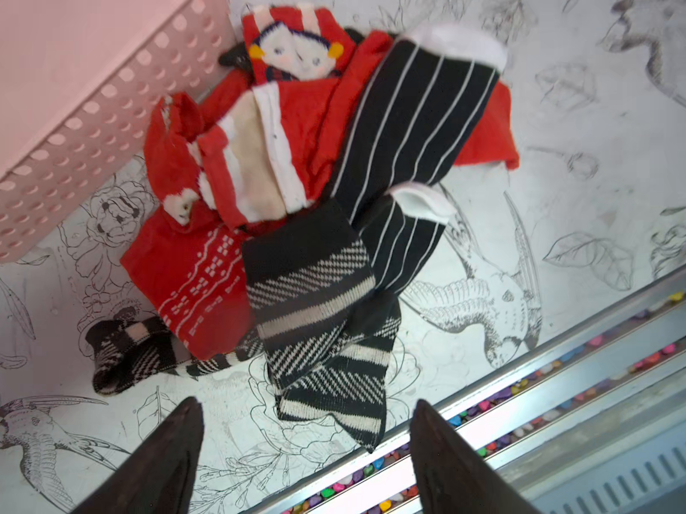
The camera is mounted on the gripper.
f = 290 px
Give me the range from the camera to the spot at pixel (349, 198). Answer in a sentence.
Relative to the camera, the spot at pixel (349, 198) sits at a depth of 17.6cm.

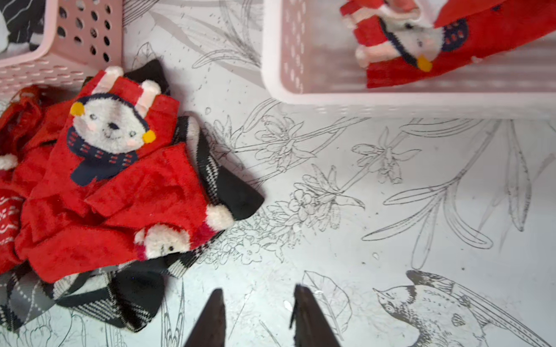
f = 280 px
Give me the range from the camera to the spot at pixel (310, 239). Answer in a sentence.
Relative to the camera, the spot at pixel (310, 239) sits at a depth of 23.0cm.

